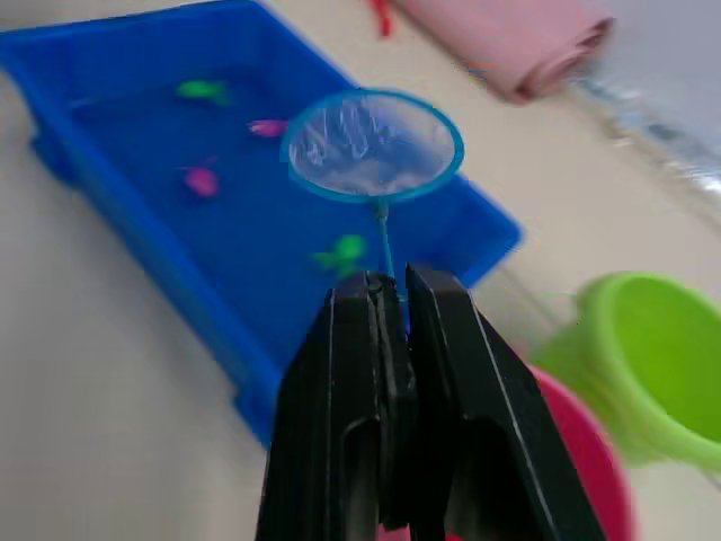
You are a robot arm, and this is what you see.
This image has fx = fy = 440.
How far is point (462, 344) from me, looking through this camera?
0.064 m
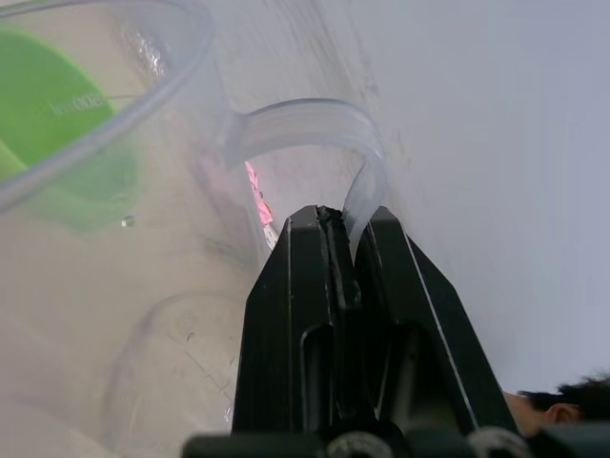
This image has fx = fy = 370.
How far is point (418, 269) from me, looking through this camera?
0.065 m
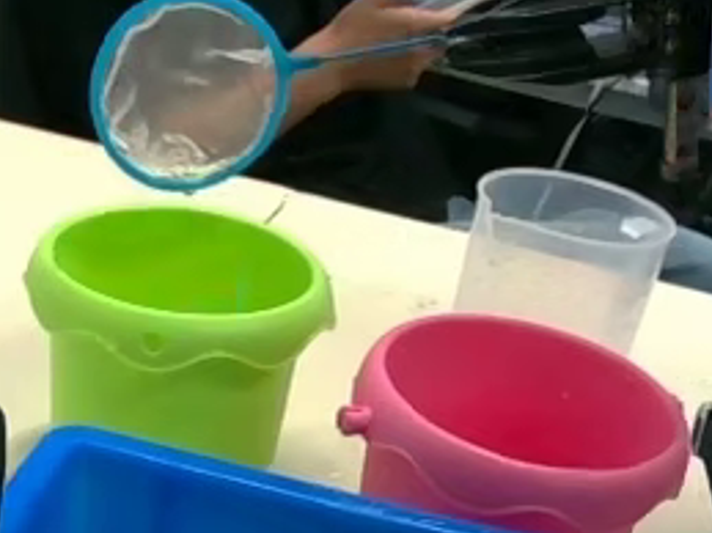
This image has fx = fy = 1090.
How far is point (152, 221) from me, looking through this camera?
0.416 m
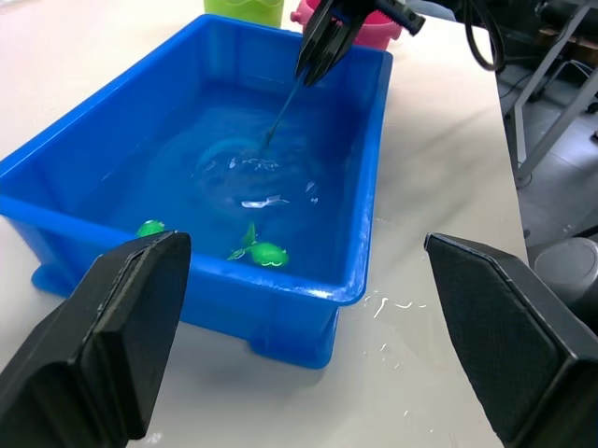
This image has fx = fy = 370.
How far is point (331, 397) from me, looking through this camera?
0.201 m
